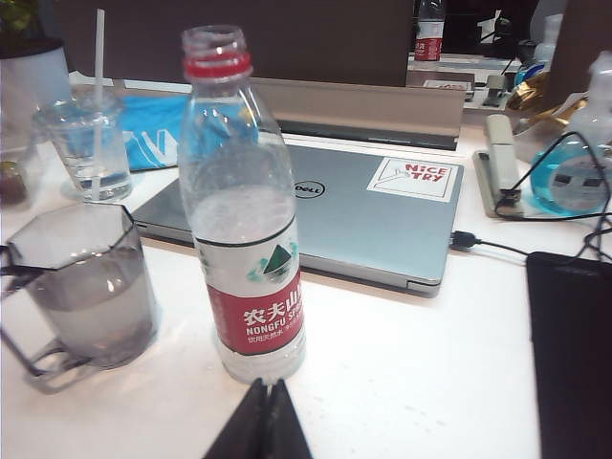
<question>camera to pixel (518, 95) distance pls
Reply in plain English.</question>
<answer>Pixel (518, 95) sits about 27.2 inches away.</answer>
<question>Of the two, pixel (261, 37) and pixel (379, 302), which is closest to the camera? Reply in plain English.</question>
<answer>The closer one is pixel (379, 302).</answer>
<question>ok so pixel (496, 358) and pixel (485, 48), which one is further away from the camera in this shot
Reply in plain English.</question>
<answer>I think pixel (485, 48).</answer>
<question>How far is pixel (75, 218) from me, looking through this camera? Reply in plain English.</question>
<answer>Roughly 12.6 inches from the viewpoint.</answer>
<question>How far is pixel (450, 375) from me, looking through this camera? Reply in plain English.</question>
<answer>It's roughly 12.2 inches from the lens.</answer>
